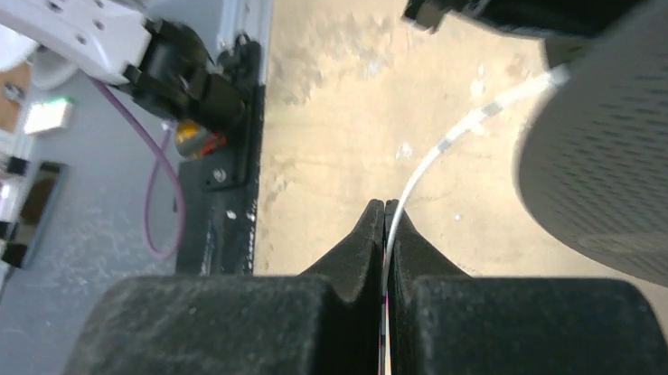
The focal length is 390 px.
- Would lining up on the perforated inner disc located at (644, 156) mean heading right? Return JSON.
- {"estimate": true}
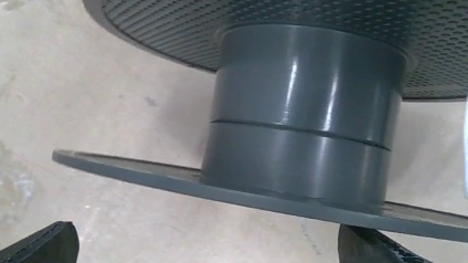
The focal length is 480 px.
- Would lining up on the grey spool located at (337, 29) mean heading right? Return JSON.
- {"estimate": true}
